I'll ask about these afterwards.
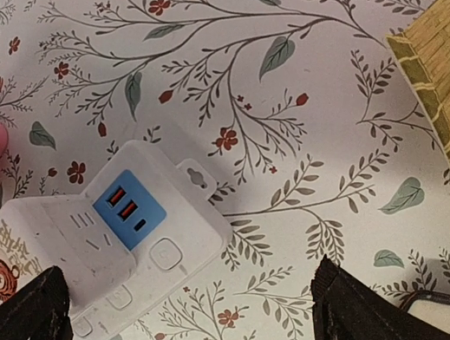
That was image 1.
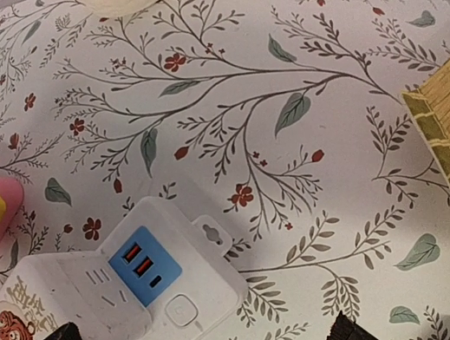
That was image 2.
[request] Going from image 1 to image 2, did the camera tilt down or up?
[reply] up
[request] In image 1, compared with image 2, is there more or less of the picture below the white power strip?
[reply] more
